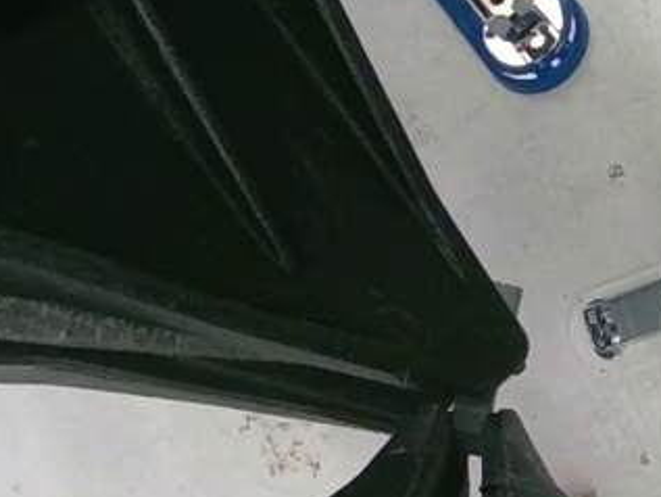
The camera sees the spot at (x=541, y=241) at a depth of 301 mm.
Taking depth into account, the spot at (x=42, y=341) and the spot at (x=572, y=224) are 202 mm apart.
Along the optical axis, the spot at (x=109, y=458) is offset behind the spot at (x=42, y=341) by 252 mm.
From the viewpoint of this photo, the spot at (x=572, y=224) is 296 mm away.
